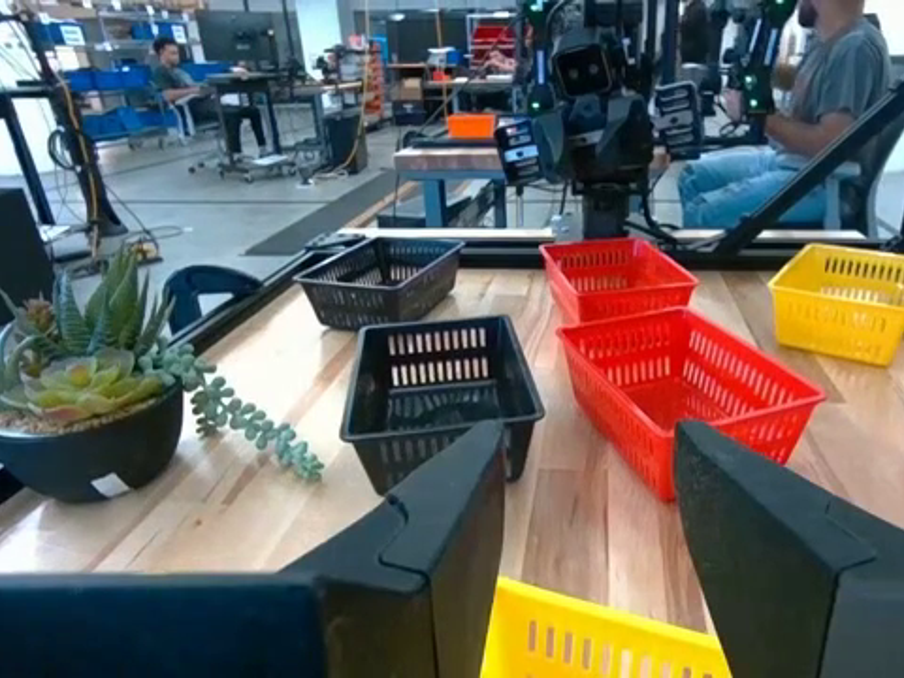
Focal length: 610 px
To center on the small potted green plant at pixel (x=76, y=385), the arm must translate left.
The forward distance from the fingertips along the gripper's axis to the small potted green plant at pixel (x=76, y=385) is 21.1 centimeters.
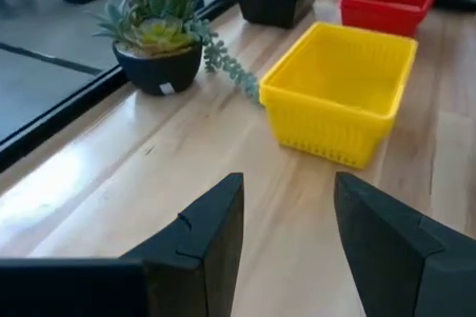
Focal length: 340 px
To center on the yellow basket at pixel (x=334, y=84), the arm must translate right.
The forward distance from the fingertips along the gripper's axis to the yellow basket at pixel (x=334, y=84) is 30.8 centimeters.
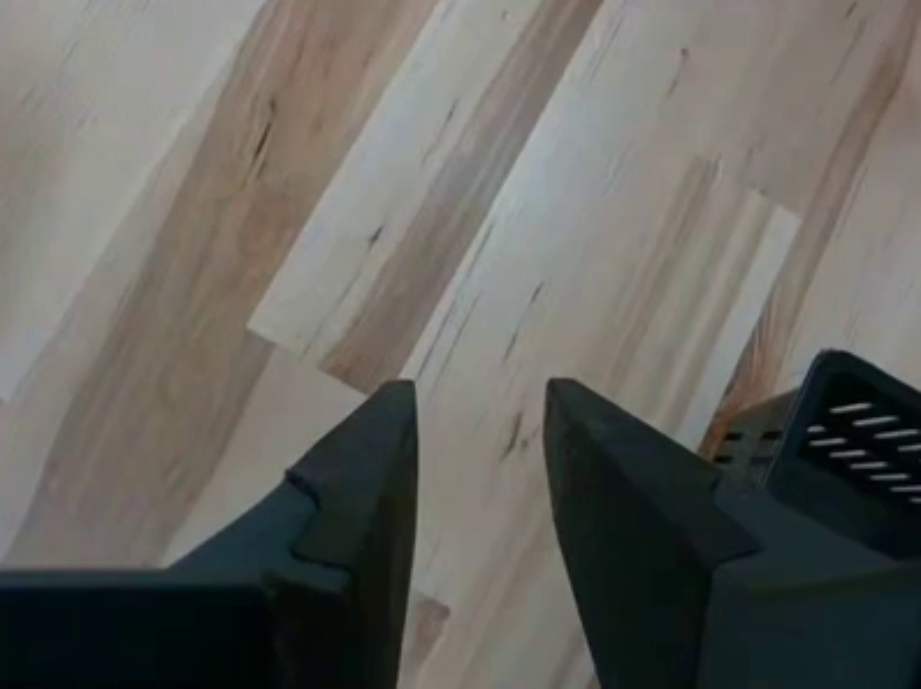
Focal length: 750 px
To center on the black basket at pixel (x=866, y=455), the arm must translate right.
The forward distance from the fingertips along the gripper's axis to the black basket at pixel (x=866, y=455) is 7.8 centimeters.
